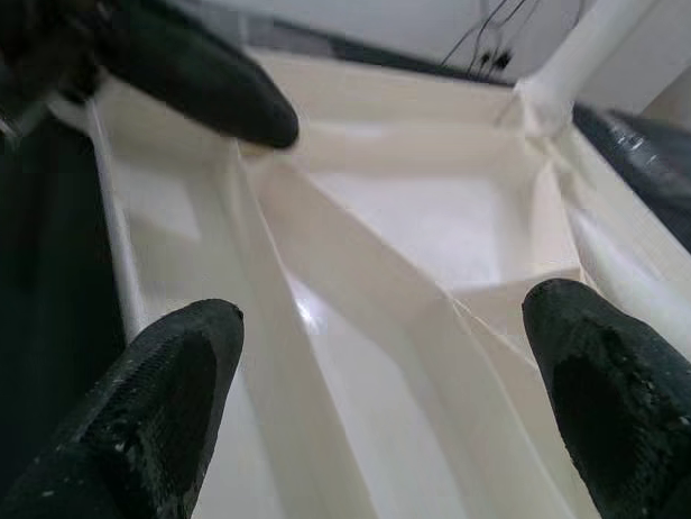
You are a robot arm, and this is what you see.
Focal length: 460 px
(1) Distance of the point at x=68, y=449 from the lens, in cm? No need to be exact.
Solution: 6 cm, roughly.
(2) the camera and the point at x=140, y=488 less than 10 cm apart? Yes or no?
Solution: Yes.
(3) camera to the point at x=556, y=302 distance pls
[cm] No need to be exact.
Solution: Approximately 9 cm.
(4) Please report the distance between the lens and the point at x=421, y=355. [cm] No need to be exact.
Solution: The depth is 19 cm.
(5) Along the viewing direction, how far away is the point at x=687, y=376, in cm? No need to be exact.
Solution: 6 cm from the camera.
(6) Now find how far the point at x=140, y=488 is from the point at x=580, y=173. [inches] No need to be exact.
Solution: Around 12 in, point to point.
